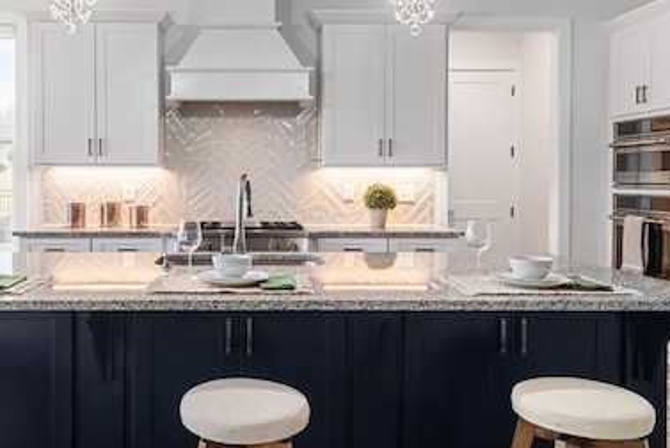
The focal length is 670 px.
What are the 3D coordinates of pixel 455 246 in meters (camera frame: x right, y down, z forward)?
(0.83, 0.15, 4.87)

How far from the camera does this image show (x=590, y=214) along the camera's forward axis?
5569 mm

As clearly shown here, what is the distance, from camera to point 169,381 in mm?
2244

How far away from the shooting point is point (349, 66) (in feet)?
16.1

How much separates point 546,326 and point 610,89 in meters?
3.61

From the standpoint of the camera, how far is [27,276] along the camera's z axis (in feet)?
7.61

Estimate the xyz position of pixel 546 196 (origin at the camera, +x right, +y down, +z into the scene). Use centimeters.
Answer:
(203, -27, 686)

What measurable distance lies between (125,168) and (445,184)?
8.09ft

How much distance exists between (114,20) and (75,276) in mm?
2860

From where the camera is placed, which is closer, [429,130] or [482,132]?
[429,130]

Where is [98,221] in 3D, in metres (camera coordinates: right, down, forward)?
(-1.81, -0.02, 4.98)

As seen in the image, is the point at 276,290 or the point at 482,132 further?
the point at 482,132

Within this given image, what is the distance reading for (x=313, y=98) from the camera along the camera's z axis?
497 centimetres

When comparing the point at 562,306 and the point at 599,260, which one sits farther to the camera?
the point at 599,260

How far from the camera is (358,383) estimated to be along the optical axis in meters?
2.34

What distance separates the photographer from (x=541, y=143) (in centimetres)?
674

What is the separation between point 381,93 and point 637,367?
2952mm

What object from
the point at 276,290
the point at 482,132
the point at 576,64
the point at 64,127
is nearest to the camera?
the point at 276,290

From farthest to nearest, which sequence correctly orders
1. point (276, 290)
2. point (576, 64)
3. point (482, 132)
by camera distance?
point (482, 132)
point (576, 64)
point (276, 290)

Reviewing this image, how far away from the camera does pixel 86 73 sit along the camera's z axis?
464 centimetres

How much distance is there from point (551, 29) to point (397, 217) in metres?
1.90

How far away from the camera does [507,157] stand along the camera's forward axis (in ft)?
22.7

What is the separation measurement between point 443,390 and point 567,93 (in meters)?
3.77
